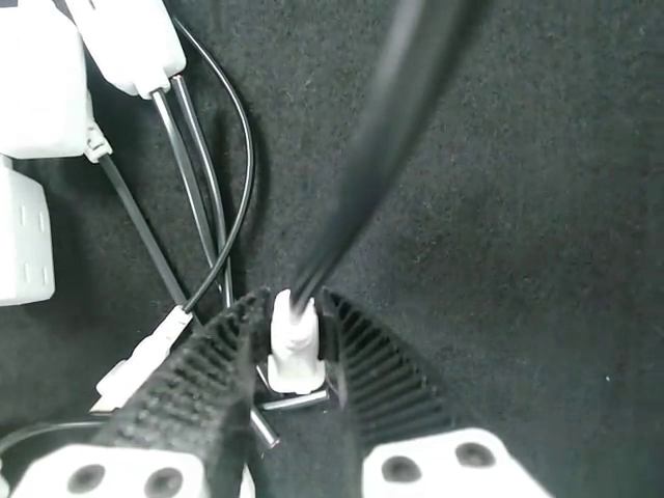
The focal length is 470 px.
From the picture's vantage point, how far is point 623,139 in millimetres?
167

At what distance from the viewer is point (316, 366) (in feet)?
0.417

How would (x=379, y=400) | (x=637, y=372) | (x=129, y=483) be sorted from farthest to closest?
(x=637, y=372) > (x=379, y=400) > (x=129, y=483)

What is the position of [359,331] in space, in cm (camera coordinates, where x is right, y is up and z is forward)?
(0.8, -2.2, 11.4)

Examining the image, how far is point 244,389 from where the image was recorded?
0.096 metres

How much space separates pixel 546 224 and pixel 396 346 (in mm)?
94

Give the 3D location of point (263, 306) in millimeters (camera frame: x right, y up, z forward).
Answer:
(-16, -17, 123)

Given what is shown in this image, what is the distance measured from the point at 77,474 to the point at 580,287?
0.529 feet

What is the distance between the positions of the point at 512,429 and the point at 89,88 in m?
0.207

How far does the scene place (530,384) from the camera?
169 mm

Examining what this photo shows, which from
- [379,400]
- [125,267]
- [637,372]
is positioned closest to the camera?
[379,400]

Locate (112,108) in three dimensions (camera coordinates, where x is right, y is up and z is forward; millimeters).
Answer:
(-85, 53, 189)

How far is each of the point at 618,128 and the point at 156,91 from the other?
166mm

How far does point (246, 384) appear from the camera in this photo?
98mm

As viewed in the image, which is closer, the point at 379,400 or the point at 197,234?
the point at 379,400

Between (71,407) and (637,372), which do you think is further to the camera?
(71,407)

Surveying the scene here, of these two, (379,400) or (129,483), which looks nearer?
(129,483)

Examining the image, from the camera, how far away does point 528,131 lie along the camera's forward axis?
0.171 meters

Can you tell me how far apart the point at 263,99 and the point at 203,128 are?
0.085ft

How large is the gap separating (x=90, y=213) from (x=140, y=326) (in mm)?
49

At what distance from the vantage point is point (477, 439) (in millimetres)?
80

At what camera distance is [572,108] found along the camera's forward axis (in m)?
0.170

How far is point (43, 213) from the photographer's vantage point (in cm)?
18.1
